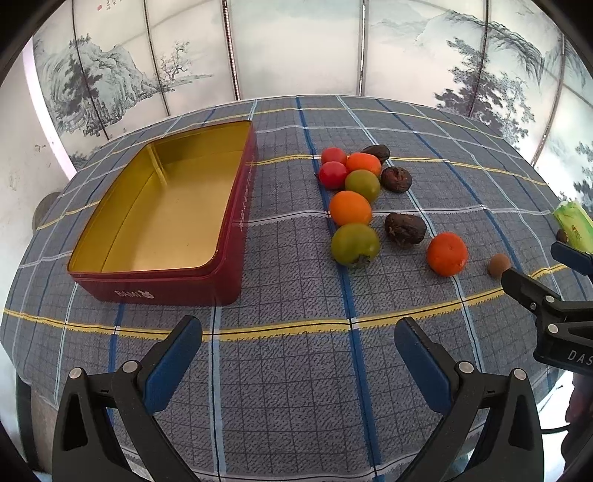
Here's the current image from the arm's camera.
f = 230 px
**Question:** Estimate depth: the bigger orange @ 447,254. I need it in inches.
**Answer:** 6.1 in

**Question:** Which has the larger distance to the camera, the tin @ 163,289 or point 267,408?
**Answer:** the tin @ 163,289

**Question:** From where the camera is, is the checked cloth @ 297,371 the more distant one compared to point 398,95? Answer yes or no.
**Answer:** no

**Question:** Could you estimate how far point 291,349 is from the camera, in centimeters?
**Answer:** 14.2 cm

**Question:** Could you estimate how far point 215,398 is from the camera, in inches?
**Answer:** 4.8 in

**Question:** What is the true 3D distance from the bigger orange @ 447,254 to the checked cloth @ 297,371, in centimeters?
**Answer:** 14.3 cm

